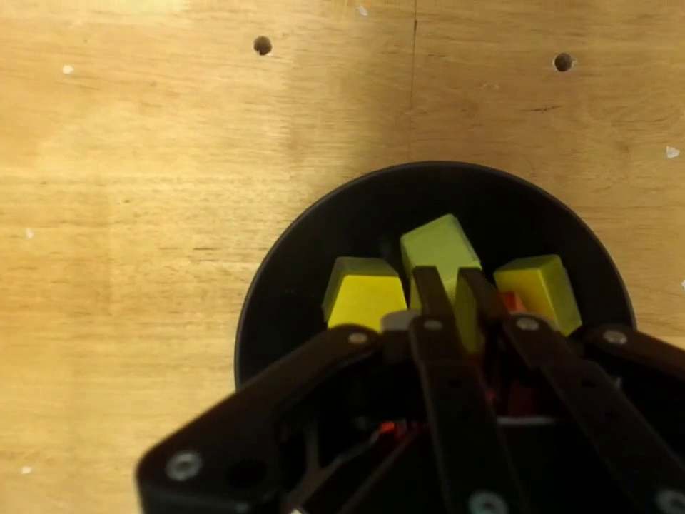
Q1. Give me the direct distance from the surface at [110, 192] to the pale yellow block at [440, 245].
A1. 7.0 inches.

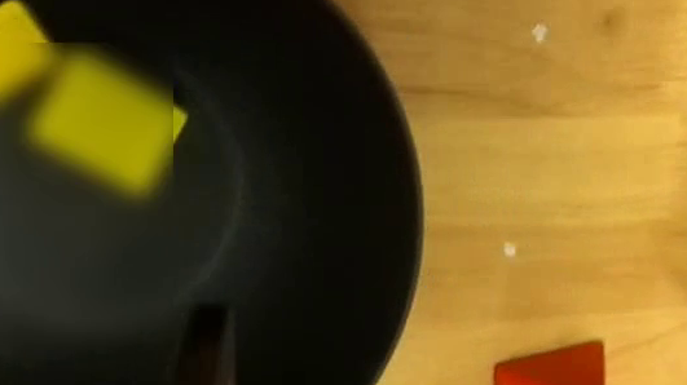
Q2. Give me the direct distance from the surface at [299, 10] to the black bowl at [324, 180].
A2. 2.1 inches.

